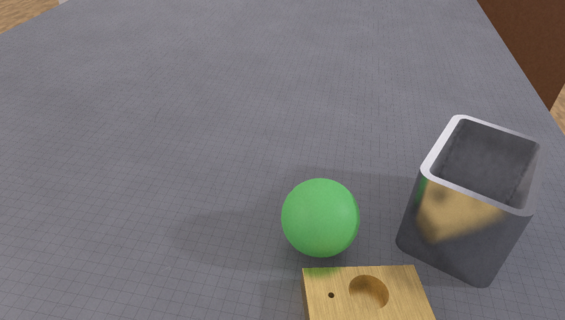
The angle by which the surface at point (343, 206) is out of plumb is 54 deg.
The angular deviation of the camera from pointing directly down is 52 deg.
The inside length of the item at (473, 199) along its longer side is 0.091 m.
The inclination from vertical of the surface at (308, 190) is 67 deg.
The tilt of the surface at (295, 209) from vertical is 39 deg.
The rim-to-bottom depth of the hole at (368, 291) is 0.010 m.
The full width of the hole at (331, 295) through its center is 0.004 m.
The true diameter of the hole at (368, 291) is 0.026 m.
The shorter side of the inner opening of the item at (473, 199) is 0.061 m.
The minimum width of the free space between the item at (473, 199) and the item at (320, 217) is 0.035 m.
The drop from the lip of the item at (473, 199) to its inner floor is 0.066 m.
